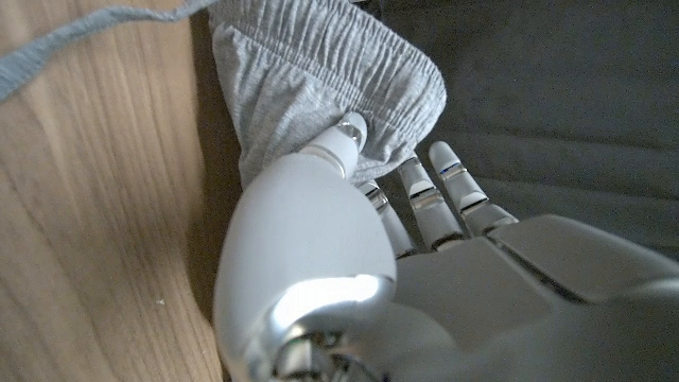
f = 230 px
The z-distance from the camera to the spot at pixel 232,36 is 5.3 inches.
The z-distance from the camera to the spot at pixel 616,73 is 15.9 inches.
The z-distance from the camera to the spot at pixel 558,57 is 16.5 inches.
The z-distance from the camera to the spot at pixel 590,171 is 18.0 inches.
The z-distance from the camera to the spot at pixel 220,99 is 8.0 inches.
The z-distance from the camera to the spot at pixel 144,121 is 5.7 inches.
